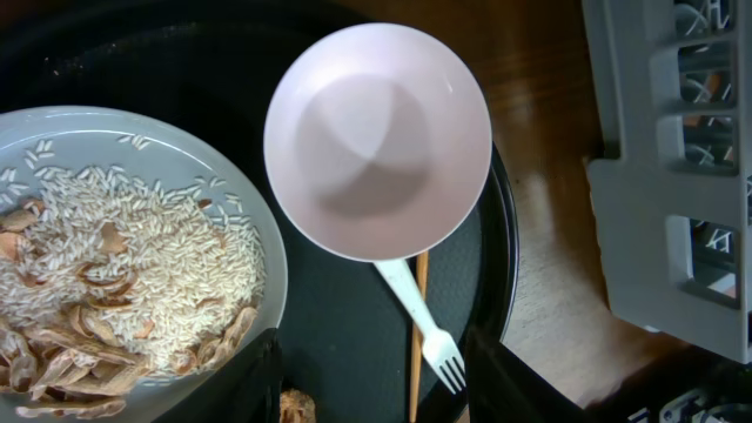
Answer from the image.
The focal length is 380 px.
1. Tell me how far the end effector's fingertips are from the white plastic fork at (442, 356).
21.7 cm
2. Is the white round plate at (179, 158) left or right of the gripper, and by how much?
left 10.8 cm
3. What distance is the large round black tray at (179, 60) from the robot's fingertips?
18.8 cm
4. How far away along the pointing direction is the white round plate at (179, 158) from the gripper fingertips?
12.9 cm
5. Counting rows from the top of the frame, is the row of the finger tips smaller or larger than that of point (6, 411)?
smaller
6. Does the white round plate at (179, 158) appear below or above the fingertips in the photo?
above
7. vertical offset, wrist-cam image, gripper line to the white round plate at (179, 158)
up 0.7 cm
